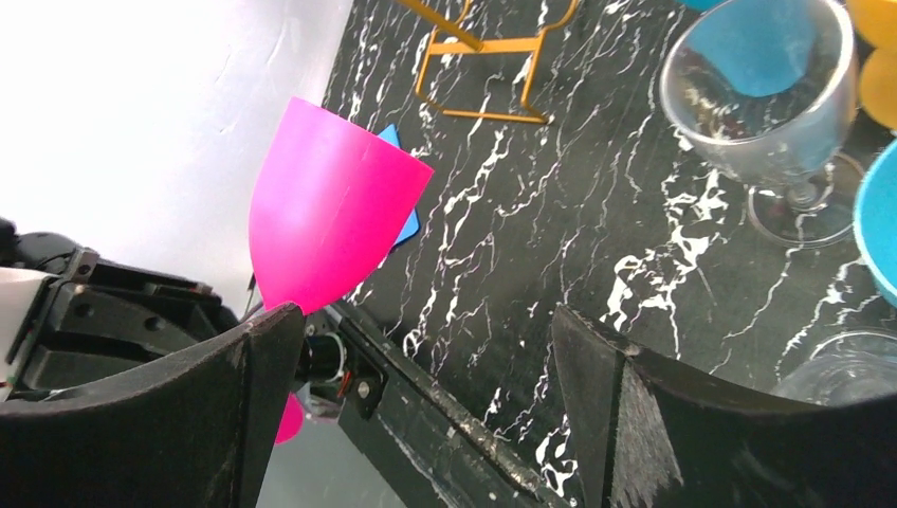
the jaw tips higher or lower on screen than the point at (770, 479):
higher
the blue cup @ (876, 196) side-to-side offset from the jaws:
right 6.4 inches
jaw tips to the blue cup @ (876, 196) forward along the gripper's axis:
1.5 inches
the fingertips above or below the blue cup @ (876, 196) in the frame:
below
